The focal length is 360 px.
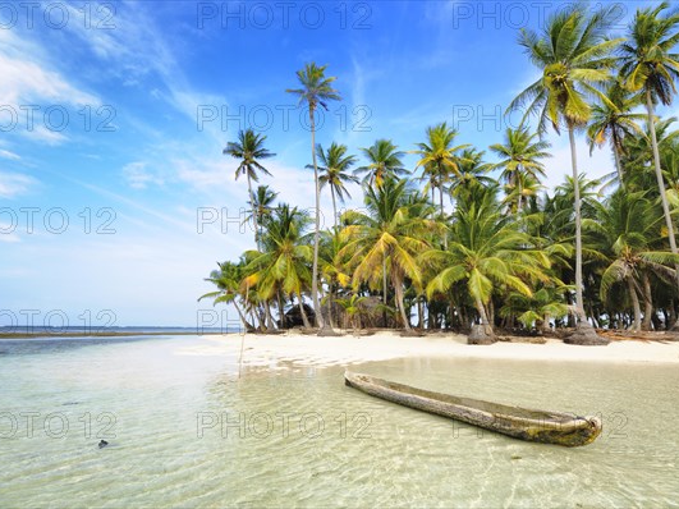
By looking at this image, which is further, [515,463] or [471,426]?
[471,426]

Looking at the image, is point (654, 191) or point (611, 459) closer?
point (611, 459)

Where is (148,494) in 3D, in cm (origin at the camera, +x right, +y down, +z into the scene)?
(-199, 250, 371)

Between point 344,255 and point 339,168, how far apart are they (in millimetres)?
9440

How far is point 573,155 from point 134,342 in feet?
133

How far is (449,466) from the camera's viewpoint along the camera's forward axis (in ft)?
14.8

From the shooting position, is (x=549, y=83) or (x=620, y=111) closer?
(x=549, y=83)

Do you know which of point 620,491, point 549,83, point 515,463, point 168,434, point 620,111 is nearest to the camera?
point 620,491

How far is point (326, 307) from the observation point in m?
34.7

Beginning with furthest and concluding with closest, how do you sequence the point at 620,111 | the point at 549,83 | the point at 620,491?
the point at 620,111
the point at 549,83
the point at 620,491

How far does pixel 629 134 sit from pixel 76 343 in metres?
48.8

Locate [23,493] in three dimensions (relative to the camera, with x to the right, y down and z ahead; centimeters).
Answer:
(-334, 252, 369)

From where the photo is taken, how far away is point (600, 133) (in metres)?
25.2

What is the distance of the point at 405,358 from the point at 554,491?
12.7 meters

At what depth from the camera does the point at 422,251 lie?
24263mm

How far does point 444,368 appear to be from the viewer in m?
12.8

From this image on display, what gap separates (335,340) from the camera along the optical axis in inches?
897

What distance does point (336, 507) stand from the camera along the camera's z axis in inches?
139

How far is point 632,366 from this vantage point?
13.4 meters

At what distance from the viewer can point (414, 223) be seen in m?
24.1

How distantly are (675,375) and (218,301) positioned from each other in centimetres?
3427

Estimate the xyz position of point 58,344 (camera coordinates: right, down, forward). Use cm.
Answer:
(-2528, 810, 3149)

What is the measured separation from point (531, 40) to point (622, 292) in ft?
55.0
